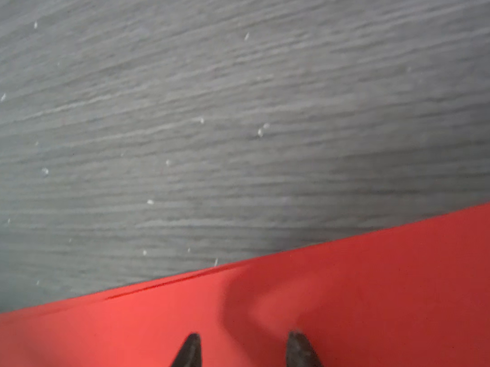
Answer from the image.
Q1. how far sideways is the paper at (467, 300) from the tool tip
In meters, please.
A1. Approximately 0.054 meters to the right.

